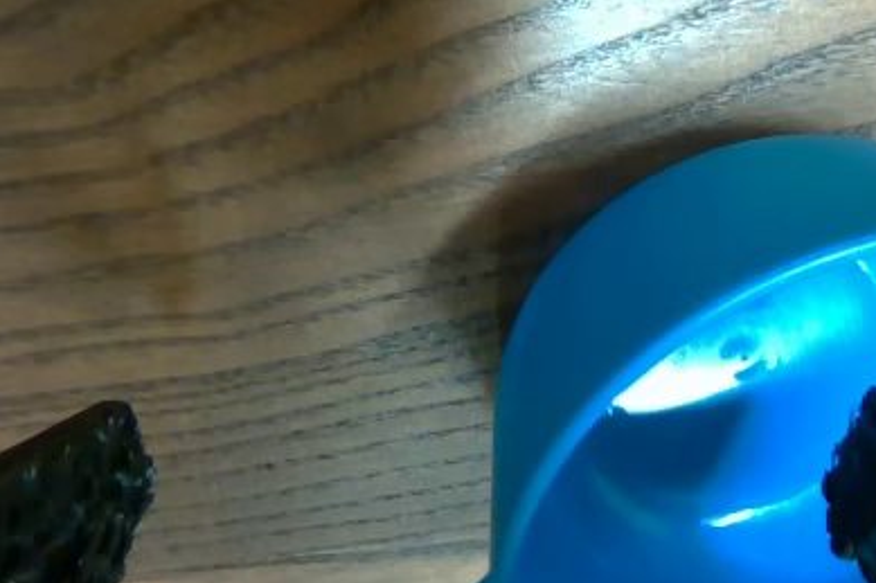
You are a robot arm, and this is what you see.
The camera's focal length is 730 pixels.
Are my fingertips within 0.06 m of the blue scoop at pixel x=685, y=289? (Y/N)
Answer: Y
